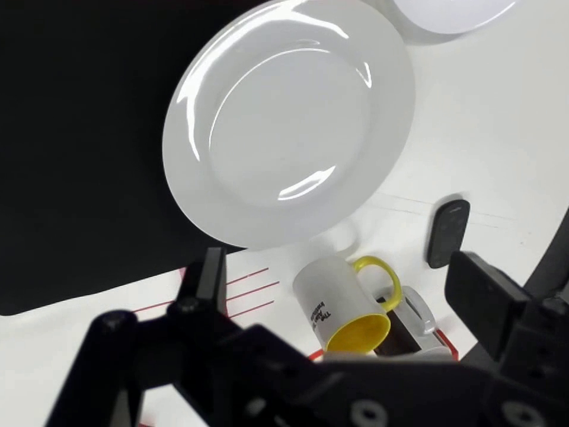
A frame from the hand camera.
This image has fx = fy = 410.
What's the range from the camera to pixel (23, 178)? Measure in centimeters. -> Approximately 31.6 centimeters
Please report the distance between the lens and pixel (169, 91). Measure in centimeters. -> Approximately 32.0 centimeters
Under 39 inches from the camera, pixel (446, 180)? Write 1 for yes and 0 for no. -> 1
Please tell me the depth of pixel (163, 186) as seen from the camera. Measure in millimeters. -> Approximately 366 millimeters
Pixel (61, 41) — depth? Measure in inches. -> Approximately 10.8 inches
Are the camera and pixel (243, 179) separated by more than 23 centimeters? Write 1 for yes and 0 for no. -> 1
